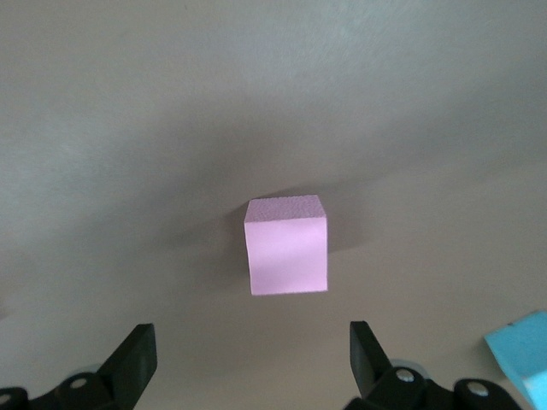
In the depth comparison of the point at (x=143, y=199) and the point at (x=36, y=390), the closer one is the point at (x=143, y=199).
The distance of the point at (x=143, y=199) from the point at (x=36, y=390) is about 27.7 cm.
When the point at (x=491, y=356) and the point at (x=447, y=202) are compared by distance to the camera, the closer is the point at (x=447, y=202).
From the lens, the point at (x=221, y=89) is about 26.3 cm away.
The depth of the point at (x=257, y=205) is 27.6 cm.
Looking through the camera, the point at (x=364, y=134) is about 27.5 cm away.
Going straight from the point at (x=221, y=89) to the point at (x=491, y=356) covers 39.0 cm.
